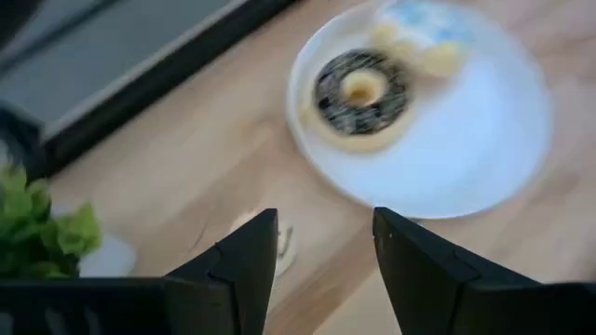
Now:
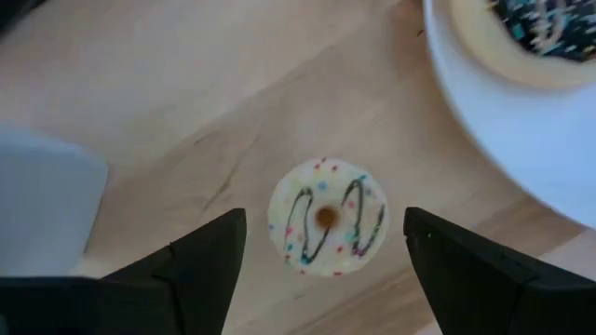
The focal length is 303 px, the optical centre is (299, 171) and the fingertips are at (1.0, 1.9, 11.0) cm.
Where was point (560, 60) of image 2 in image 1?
[358, 135]
